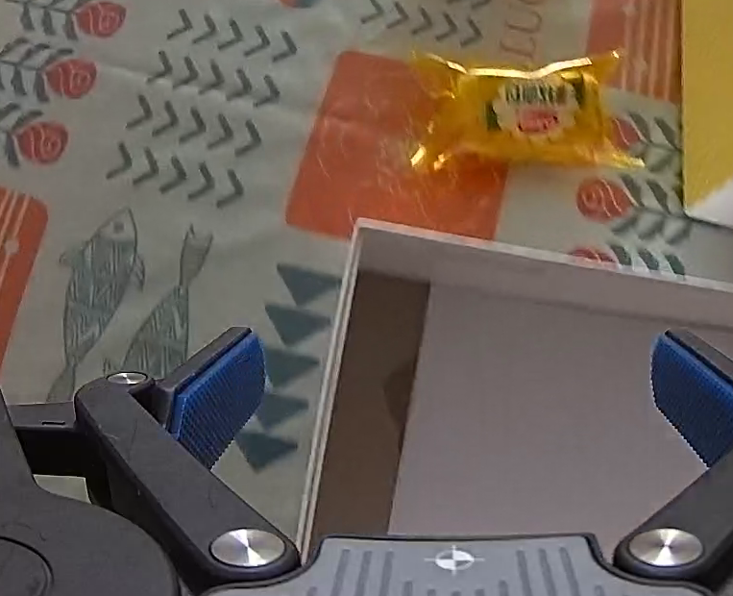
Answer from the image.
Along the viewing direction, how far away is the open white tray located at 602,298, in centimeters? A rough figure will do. 31
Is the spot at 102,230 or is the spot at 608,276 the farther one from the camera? spot at 102,230
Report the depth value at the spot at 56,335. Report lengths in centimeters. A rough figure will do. 33
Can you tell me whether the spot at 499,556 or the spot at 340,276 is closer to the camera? spot at 499,556
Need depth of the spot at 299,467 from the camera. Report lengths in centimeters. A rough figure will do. 32
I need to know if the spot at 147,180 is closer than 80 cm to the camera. yes
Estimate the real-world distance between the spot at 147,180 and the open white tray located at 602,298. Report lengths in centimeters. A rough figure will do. 22
